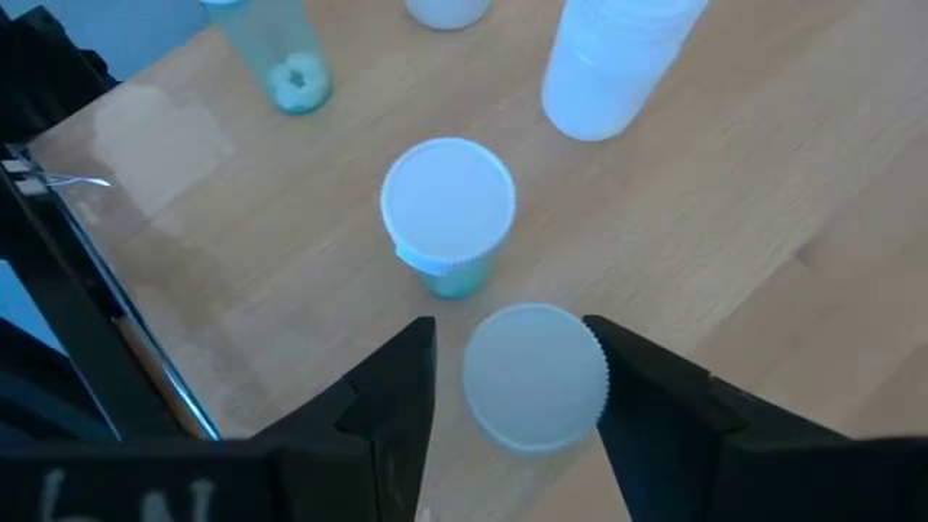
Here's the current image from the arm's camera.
To get the tool pointing straight at the white-capped bottle near (619, 38), which way do I go and by how much, in centimetres? Return JSON. Count left and up as positive.

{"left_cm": -2.8, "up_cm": 6.6}

fingers to the white cap near (537, 370) how far
Report lengths in centimetres. Return JSON.

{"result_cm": 2.7}

How far in front of the tool tip does the white-capped bottle near (619, 38) sit along the approach axis, ignoring sideways offset, in centimetres? Return JSON.

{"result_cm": 3.0}

